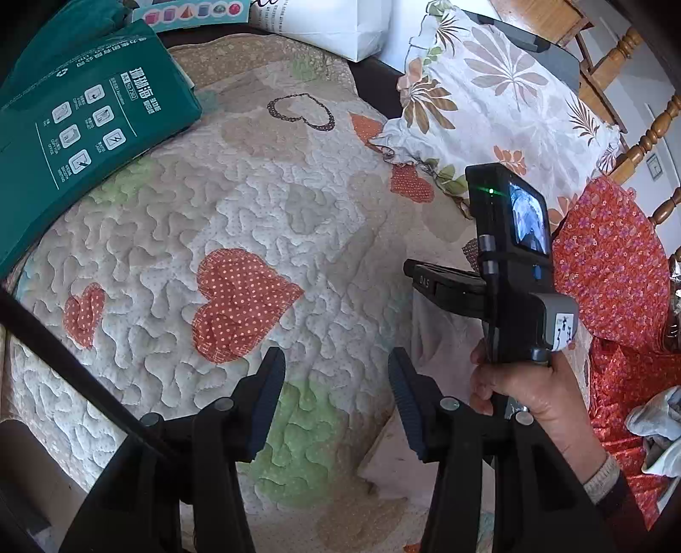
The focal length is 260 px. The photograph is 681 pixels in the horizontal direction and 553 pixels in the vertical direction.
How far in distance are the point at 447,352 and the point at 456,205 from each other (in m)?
0.29

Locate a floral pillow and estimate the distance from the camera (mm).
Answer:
[489, 98], 315 mm

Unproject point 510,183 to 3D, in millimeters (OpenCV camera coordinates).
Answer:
(112, -65, 132)

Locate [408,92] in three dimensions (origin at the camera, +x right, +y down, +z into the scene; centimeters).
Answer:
(13.4, -36.0, 37.8)

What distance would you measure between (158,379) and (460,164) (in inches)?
19.48

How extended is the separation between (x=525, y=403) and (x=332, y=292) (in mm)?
182

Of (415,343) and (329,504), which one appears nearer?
(329,504)

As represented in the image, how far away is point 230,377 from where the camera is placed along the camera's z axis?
16.3 centimetres

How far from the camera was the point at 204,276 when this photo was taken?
0.19m

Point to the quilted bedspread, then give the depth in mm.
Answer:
[256,221], 228 mm

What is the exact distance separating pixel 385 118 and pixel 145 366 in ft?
1.86

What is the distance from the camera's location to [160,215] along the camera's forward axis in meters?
0.18

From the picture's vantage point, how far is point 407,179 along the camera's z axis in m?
0.38

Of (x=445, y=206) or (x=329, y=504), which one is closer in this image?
(x=329, y=504)

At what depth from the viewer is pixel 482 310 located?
14.1cm

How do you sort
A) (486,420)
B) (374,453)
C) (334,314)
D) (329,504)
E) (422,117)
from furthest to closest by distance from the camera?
(422,117), (334,314), (374,453), (329,504), (486,420)

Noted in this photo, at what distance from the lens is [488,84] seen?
11.91 inches

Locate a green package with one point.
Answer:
(80, 127)

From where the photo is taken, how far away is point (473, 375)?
16.8 centimetres

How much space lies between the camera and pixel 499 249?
0.443ft
